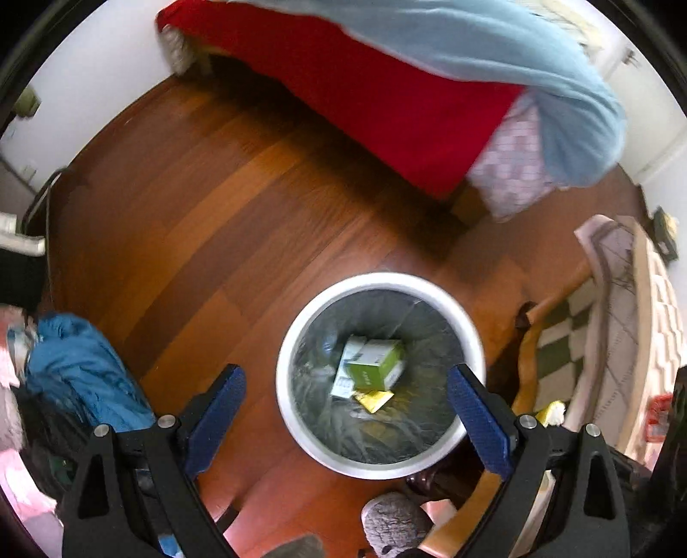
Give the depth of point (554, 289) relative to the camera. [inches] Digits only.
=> 26
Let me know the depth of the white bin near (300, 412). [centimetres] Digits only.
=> 28
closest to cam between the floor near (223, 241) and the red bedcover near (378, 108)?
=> red bedcover
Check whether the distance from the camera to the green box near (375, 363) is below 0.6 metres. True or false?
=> True.
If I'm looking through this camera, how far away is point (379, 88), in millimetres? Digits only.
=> 424
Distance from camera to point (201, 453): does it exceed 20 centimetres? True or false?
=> False.
